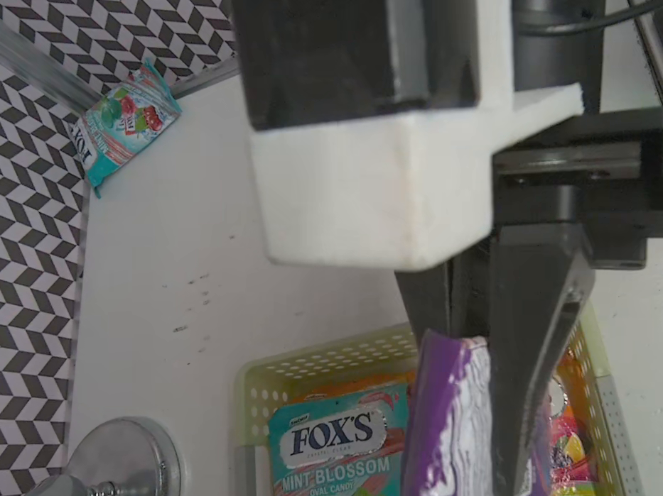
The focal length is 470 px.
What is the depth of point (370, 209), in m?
0.068
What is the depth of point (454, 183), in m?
0.072
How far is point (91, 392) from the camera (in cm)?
54.9
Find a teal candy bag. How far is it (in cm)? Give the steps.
Position in the image: (126, 121)
Opposite edges: (81, 163), (165, 84)
Apparent size = sqrt((165 - 81)^2 + (163 - 84)^2) = 115 px
Physical size ≈ 14.3 cm
Depth = focal length * physical size / apparent size = 470 * 14.3 / 115 = 58.4 cm
